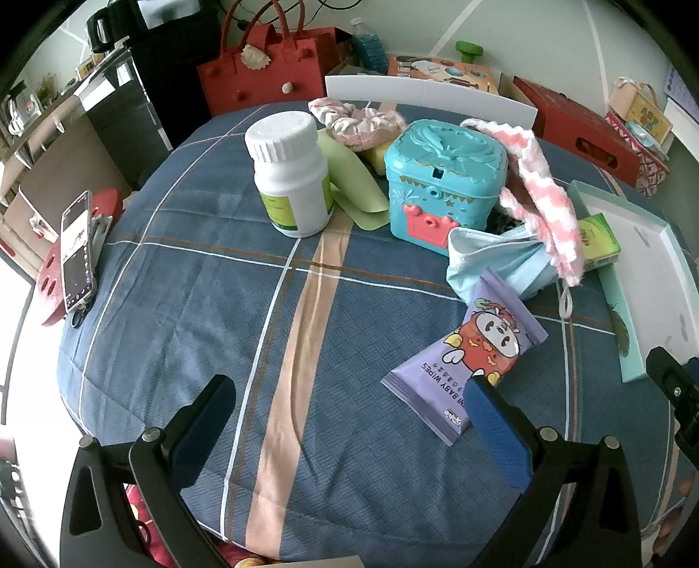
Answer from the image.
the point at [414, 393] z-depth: 21.1 cm.
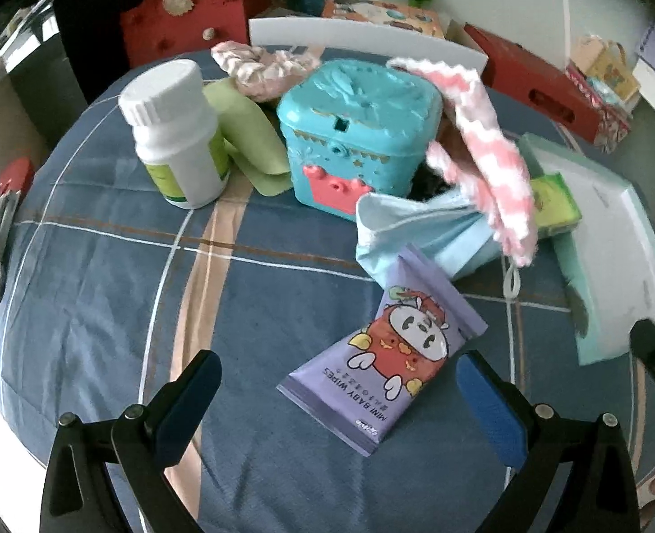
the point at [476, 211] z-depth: 17.8 cm.
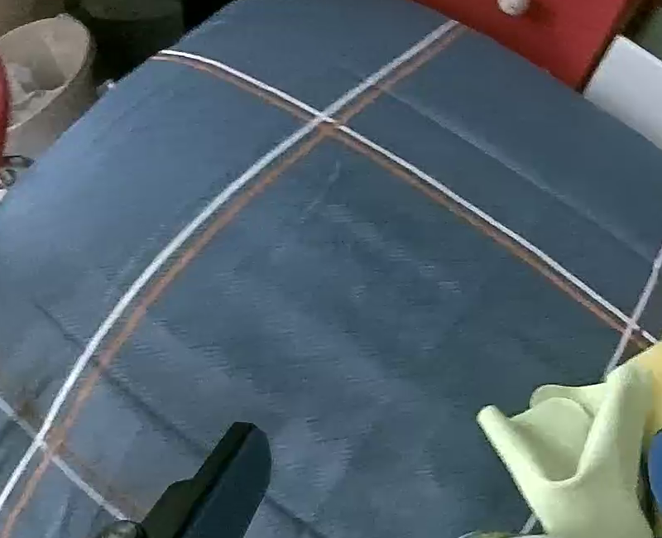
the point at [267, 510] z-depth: 19.1 cm.
